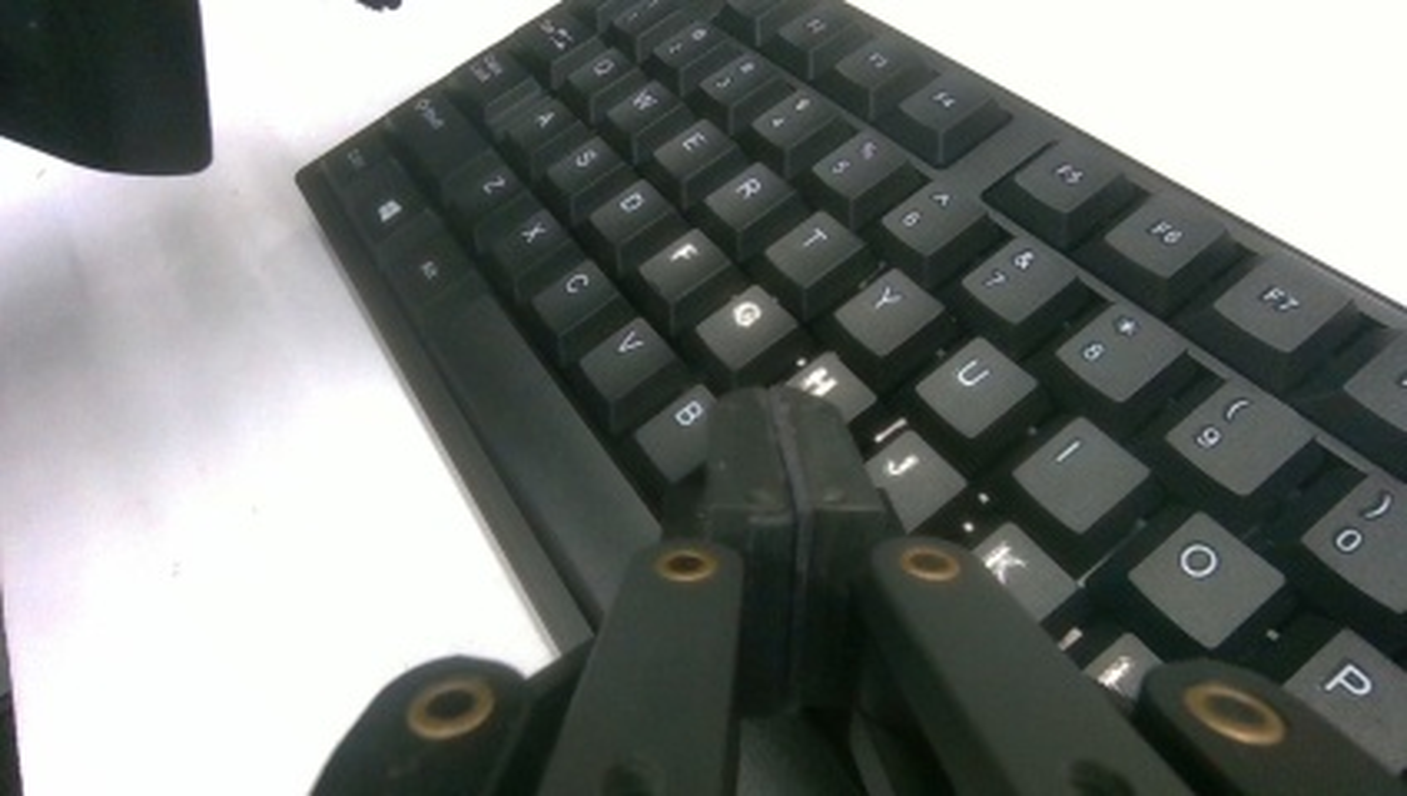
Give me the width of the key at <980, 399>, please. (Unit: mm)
16 mm
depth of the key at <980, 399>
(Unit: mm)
108 mm
